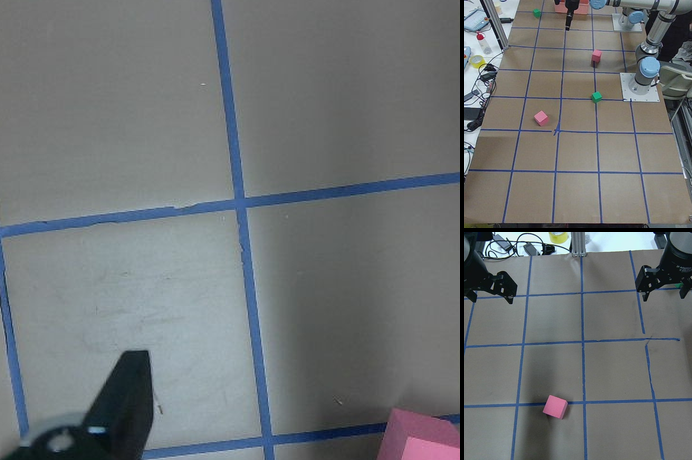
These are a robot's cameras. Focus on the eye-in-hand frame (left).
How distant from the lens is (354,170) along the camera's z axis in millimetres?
487

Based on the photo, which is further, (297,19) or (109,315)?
(109,315)

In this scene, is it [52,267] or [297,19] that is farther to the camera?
[52,267]

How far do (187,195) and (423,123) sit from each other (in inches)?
9.17

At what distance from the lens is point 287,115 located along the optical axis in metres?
0.49

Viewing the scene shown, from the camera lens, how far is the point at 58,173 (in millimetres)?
508

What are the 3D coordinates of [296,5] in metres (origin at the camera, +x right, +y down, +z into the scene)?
(0.061, -0.208, 0.480)

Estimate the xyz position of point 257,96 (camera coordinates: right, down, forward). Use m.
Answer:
(0.026, -0.125, 0.489)

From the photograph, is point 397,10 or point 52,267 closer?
point 397,10

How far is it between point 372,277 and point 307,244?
70 millimetres

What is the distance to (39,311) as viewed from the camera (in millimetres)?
520

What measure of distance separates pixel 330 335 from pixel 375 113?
0.22 metres

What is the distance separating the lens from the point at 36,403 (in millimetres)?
527

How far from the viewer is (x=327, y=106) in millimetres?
484

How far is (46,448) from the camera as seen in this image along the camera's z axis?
0.10 metres

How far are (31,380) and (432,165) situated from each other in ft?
1.44

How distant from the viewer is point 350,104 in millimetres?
482

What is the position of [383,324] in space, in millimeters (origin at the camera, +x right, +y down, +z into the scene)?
(148, 91, 495)

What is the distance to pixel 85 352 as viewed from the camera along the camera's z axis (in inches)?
20.46

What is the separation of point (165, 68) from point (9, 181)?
18.3 centimetres

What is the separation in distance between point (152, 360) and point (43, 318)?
11.2 cm
